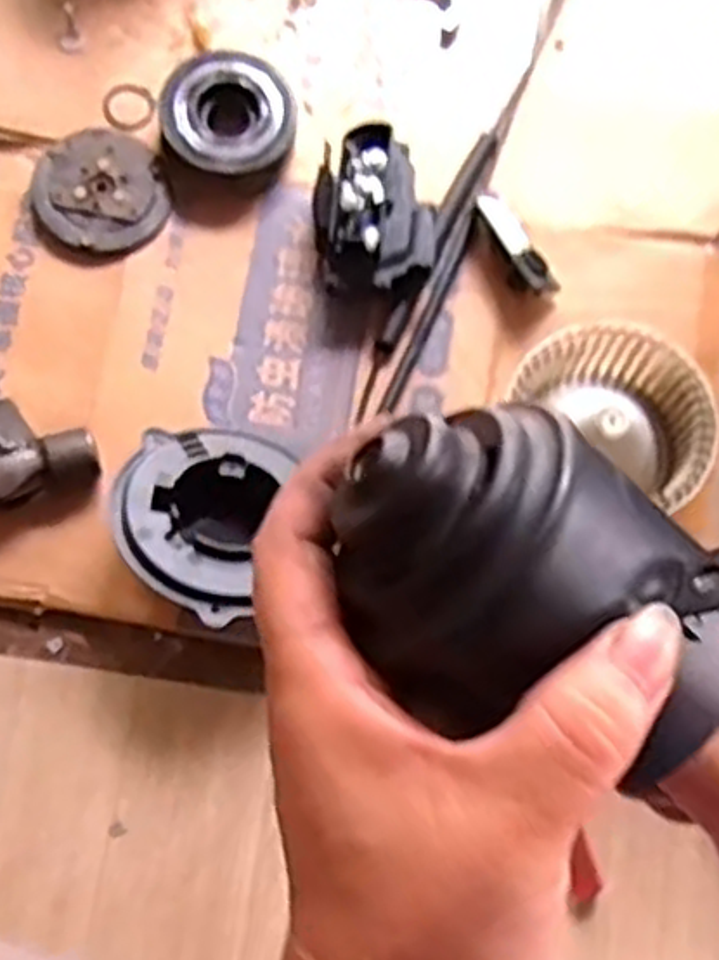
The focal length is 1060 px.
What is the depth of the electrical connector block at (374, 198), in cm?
79.9
